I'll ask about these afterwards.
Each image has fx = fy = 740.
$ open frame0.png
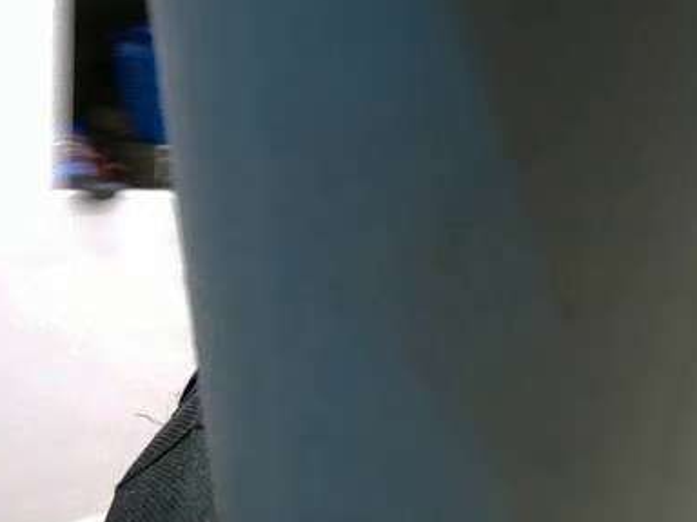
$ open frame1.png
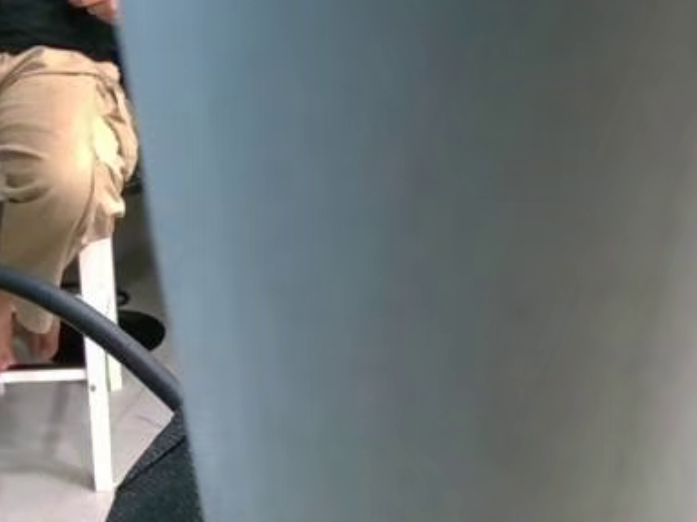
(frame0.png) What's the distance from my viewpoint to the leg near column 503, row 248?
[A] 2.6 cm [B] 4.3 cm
[B] 4.3 cm

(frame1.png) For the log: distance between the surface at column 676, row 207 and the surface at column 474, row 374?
1.5 cm

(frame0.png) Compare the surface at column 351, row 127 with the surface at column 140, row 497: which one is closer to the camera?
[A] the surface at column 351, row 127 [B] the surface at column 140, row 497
[A] the surface at column 351, row 127

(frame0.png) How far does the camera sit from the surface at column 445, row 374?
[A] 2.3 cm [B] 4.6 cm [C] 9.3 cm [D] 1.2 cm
[B] 4.6 cm

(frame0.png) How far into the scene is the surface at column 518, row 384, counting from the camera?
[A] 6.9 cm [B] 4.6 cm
[B] 4.6 cm

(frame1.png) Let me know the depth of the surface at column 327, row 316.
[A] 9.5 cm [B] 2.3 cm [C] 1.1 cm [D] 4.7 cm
[D] 4.7 cm

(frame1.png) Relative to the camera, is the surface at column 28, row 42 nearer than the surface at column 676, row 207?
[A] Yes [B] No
[B] No

